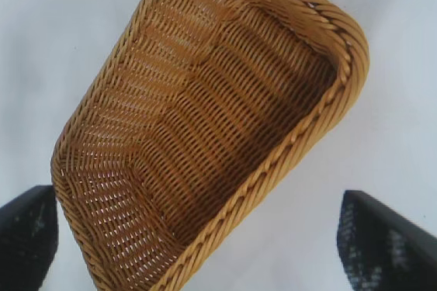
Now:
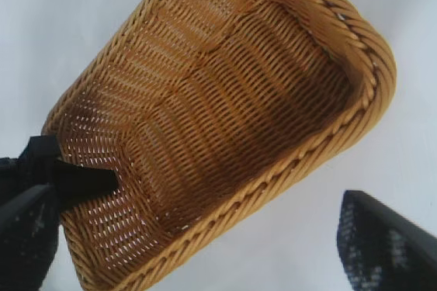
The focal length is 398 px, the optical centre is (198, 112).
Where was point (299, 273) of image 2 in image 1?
[304, 286]
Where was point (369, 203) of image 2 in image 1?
on the gripper
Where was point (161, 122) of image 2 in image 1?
[164, 138]
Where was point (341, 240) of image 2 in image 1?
on the gripper
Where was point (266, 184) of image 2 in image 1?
moved
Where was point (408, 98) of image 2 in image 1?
[405, 106]
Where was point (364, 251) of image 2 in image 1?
on the gripper
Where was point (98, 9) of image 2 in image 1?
[95, 28]
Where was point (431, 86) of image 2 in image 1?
[427, 93]
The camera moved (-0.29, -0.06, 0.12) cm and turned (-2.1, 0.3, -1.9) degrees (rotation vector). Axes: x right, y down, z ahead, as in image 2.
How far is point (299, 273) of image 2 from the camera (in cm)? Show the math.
Match in image 1: (304, 286)
Lens distortion: small
Corrected for the turn = (304, 286) rotated by (2.1, -0.3, 1.9) degrees = (295, 272)
Disparity in x = 295 - 299 = -4 px, too small to triangulate
Depth by eye ≈ 31.2 cm
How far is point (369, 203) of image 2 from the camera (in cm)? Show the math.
Match in image 1: it moves with the camera, so can't triangulate
Depth by eye ≈ 10.8 cm
